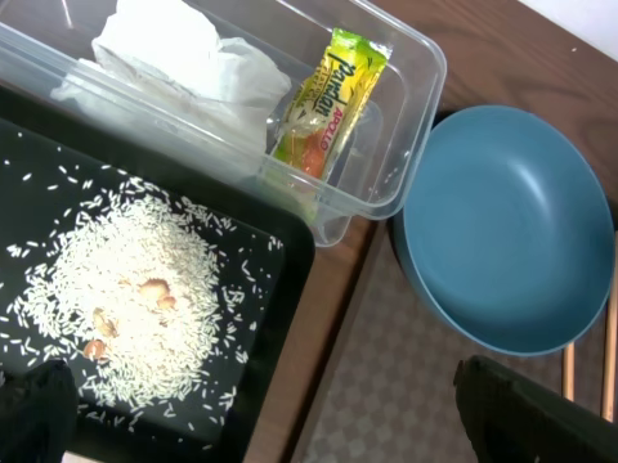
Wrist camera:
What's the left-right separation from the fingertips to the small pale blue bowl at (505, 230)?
right by 222 millimeters
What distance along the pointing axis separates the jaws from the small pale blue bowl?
273 millimeters
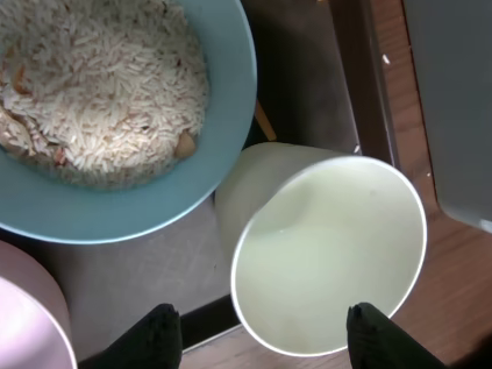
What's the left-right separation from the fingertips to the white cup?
right by 30 millimeters
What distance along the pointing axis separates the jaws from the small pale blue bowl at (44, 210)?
54 millimeters
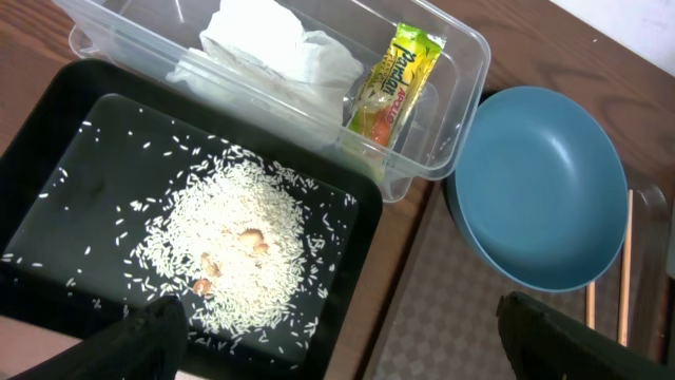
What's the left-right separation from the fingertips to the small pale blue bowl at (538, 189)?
right by 222 millimeters
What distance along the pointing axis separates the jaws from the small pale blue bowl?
273 millimeters
